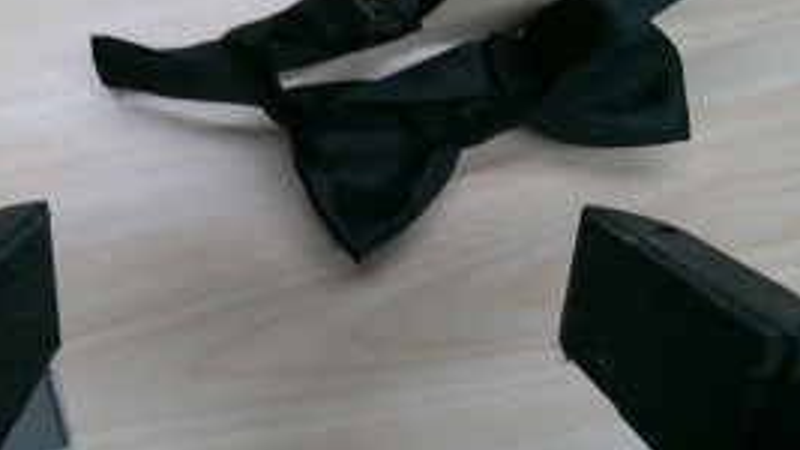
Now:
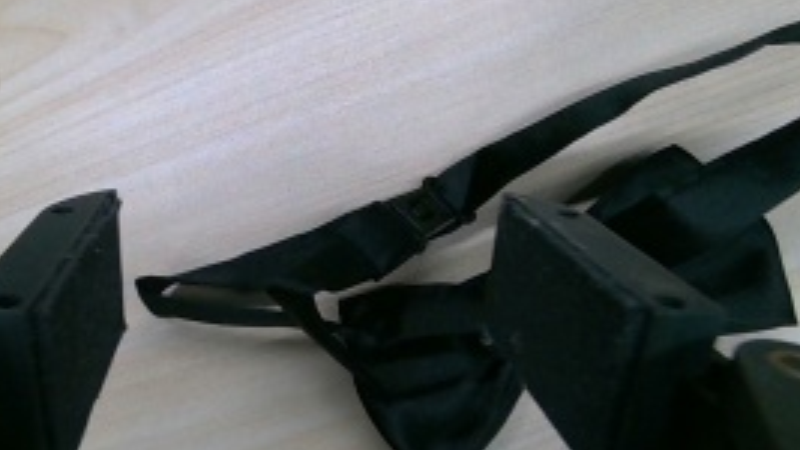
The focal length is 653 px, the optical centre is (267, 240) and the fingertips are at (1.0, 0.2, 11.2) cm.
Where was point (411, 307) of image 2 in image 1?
[355, 87]
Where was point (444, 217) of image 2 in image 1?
[394, 18]
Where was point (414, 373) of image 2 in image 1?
[352, 145]
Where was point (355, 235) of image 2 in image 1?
[314, 13]
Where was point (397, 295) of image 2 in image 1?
[344, 83]
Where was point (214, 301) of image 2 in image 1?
[166, 74]
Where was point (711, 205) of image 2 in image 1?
out of view
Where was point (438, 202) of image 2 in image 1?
[390, 7]
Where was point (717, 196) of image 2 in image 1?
out of view
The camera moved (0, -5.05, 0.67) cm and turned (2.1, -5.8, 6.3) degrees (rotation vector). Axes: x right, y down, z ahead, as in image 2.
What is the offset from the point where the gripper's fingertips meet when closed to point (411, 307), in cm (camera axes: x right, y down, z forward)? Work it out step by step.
Match in image 1: (355, 87)
Lens distortion: small
With the camera's turn undone = (355, 87) rotated by (-2.1, 5.8, -6.3) degrees = (406, 97)
Shift in y = 97 - 307 = -210 px
Pixels from centre = 97 - 240 = -143 px
Depth = (focal length × move down - pixels from centre × move ahead) / shift = (653 × (-5.05) - (-143) × 0.67) / (-210) = (-3297.65 - (-95.81)) / (-210) = -3201.84 / (-210) = 15.2 cm
Right of the camera = (x - centre x) × depth / focal length = (411 - 267) × 15.2 / 653 = 3.4 cm
Down from the camera = (y - centre y) × depth / focal length = (307 - 240) × 15.2 / 653 = 1.6 cm
Offset = (right, down, depth) - fingertips = (3.4, 1.6, 15.2) - (1.0, 0.2, 11.2) = (2.4, 1.4, 4.0) cm
Between the fingers? no
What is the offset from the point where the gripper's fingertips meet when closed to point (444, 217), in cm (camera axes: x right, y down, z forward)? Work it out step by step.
Match in image 1: (394, 18)
Lens distortion: small
With the camera's turn undone = (394, 18) rotated by (-2.1, 5.8, -6.3) degrees = (438, 23)
Shift in y = 23 - 217 = -194 px
Pixels from centre = 23 - 240 = -217 px
Depth = (focal length × move down - pixels from centre × move ahead) / shift = (653 × (-5.05) - (-217) × 0.67) / (-194) = (-3297.65 - (-145.39)) / (-194) = -3152.26 / (-194) = 16.2 cm
Right of the camera = (x - centre x) × depth / focal length = (444 - 267) × 16.2 / 653 = 4.4 cm
Down from the camera = (y - centre y) × depth / focal length = (217 - 240) × 16.2 / 653 = -0.6 cm
Offset = (right, down, depth) - fingertips = (4.4, -0.6, 16.2) - (1.0, 0.2, 11.2) = (3.4, -0.8, 5.0) cm
Between the fingers? no
